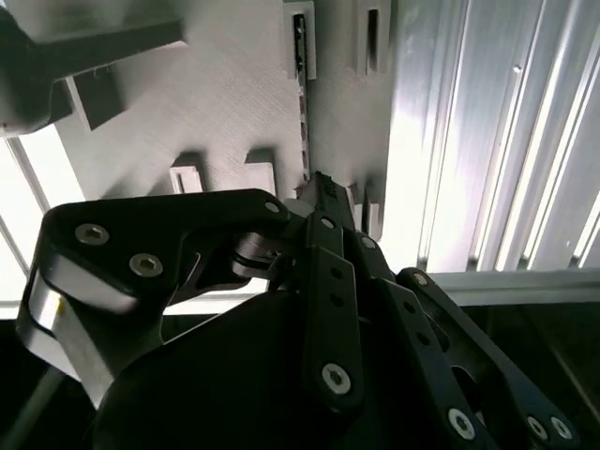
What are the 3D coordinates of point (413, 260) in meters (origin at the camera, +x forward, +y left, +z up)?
(0.286, -0.089, -0.029)

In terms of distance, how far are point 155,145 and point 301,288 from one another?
0.180 meters

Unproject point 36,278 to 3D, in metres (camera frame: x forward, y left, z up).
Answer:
(0.077, 0.055, -0.012)

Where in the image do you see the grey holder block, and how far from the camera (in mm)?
(226, 94), 217 mm

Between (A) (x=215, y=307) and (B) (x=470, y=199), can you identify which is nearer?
(B) (x=470, y=199)

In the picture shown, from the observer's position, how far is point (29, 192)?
0.858 ft

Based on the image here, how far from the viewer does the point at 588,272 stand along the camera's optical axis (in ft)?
0.945

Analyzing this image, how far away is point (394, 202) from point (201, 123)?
0.453 ft

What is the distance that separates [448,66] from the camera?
0.694 ft

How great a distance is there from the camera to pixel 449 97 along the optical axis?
22.1 centimetres

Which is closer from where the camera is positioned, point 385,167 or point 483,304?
point 385,167

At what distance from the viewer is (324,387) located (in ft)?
0.208

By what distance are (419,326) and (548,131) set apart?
0.678 ft

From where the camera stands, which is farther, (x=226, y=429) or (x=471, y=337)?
(x=471, y=337)

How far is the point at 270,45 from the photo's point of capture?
203 millimetres

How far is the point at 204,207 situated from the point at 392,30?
160 millimetres

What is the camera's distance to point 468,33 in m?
0.203

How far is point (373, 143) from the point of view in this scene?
232 mm
